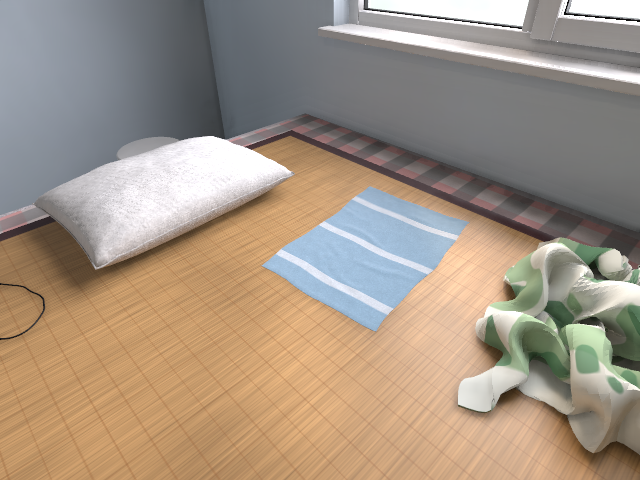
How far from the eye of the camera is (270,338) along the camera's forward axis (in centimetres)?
84.5

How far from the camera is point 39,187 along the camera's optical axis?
6.583 ft

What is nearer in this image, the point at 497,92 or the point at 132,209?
the point at 132,209

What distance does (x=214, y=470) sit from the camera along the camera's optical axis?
0.637m

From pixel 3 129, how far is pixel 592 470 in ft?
7.572

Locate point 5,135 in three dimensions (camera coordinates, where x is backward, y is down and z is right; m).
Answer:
(-1.827, -0.460, -1.386)

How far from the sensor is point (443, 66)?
1359 mm

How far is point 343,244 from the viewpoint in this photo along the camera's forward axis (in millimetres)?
1096

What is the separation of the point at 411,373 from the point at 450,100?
0.984m

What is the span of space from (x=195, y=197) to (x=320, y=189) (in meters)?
0.415

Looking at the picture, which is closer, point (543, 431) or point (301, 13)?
point (543, 431)

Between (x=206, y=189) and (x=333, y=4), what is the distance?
0.956m

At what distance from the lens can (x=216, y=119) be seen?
2521 millimetres

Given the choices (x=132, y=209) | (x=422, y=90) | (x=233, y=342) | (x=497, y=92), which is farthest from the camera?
(x=422, y=90)

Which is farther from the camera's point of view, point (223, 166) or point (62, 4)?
point (62, 4)

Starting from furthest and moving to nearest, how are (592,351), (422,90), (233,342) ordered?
(422,90) > (233,342) > (592,351)

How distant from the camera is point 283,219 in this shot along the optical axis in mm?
1200

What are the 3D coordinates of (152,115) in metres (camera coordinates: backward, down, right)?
(-2.240, -0.673, -0.905)

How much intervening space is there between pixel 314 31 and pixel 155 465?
1.622 m

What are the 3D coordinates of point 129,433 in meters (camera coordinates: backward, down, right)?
(-0.687, 0.320, -0.316)

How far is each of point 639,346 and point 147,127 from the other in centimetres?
227.9

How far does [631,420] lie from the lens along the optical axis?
63.8cm

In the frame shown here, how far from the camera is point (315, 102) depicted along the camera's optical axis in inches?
73.87
